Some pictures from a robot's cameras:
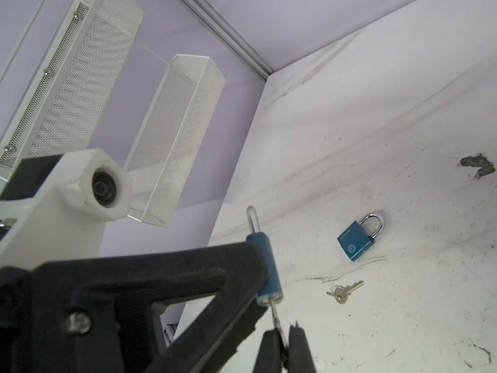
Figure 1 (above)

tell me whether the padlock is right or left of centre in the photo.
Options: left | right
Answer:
right
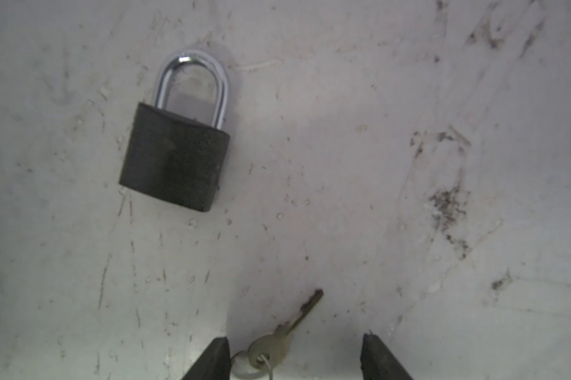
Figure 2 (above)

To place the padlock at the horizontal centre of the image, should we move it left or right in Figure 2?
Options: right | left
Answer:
right
